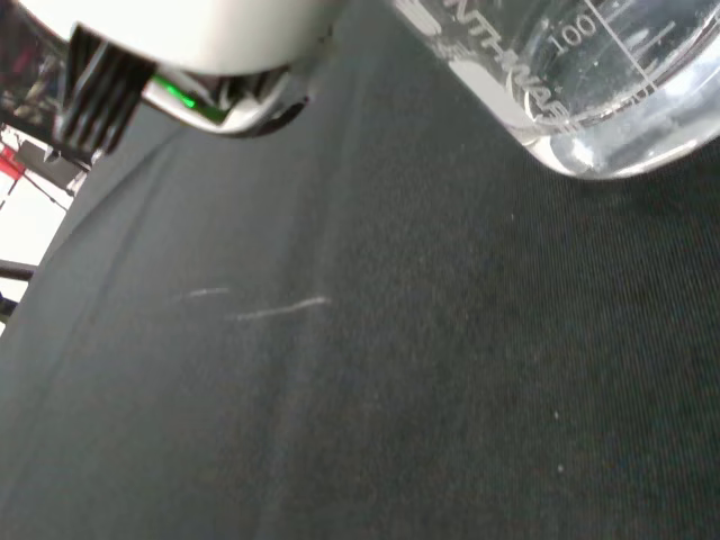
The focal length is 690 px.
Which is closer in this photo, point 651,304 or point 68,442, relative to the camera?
point 651,304

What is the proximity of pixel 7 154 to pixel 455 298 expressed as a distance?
406.3 cm

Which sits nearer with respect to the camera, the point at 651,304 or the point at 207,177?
the point at 651,304

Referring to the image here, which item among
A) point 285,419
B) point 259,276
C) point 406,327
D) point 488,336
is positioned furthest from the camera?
point 259,276

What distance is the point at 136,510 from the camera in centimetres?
23.8

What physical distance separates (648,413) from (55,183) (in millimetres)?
3453

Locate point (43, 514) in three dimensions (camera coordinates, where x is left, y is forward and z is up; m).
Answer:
(0.140, 0.304, -0.107)

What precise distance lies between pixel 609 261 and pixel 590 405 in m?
0.031

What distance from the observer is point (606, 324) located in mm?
131

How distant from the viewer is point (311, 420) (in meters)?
0.188

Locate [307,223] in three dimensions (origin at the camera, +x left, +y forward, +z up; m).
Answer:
(0.021, 0.257, 0.018)

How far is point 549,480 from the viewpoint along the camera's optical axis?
0.403ft

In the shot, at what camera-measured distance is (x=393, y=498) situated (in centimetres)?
14.9

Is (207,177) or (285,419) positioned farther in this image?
(207,177)

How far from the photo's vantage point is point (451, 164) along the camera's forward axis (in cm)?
20.2

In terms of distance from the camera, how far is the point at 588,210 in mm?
150

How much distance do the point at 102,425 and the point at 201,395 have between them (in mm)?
85

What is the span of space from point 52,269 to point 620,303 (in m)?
0.575

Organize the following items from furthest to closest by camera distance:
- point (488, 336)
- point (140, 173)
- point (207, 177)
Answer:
point (140, 173) > point (207, 177) > point (488, 336)

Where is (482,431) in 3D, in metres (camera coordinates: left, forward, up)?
(-0.024, 0.140, -0.033)

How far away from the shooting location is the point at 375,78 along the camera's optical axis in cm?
28.1

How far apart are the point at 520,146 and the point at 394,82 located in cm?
9.6

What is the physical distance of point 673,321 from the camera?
12.1 centimetres
